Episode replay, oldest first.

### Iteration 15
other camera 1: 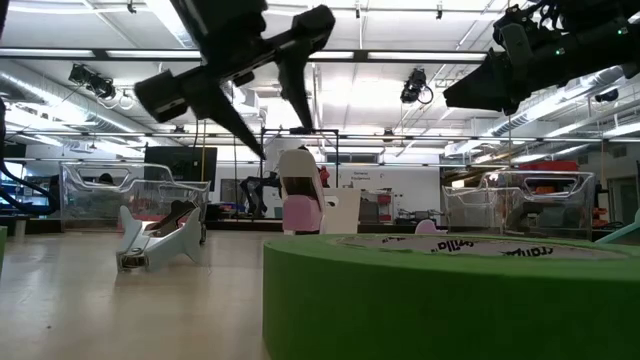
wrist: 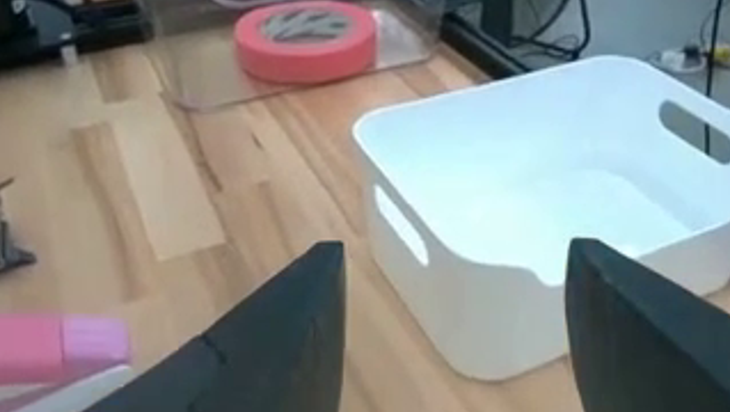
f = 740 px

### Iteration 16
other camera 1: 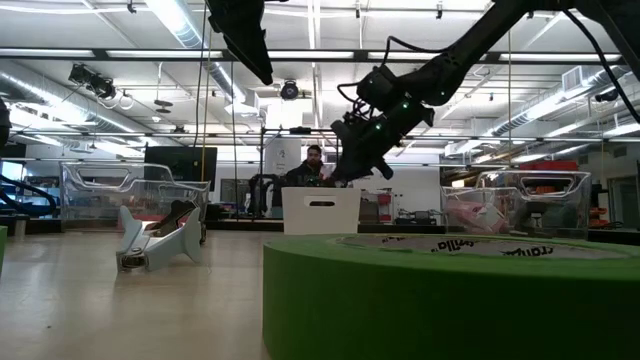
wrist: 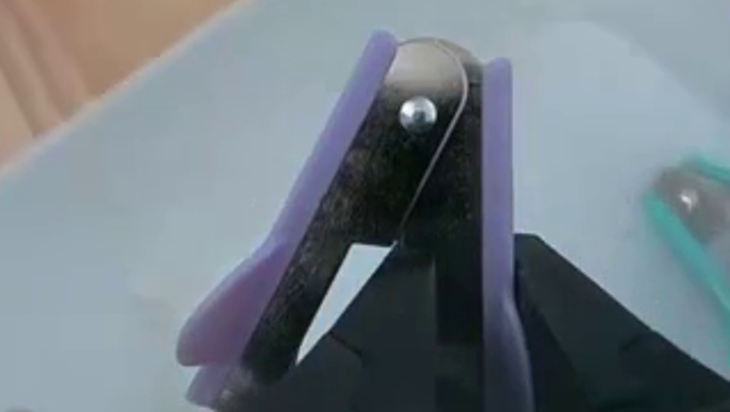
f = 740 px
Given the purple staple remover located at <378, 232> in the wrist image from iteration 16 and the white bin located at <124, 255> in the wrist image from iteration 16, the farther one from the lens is the white bin.
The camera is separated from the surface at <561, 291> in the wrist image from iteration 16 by 8.6cm.
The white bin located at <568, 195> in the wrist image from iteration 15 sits 46.9cm from the camera.
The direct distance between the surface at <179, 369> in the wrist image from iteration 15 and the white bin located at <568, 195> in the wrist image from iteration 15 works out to 42.6cm.
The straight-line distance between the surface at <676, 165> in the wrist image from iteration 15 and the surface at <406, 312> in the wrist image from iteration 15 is 18.7cm.
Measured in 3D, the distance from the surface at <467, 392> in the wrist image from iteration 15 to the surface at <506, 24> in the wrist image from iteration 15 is 45.5cm.
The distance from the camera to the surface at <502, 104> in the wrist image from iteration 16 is 10.1cm.
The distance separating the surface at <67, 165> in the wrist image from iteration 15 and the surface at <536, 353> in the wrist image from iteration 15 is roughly 34.1cm.
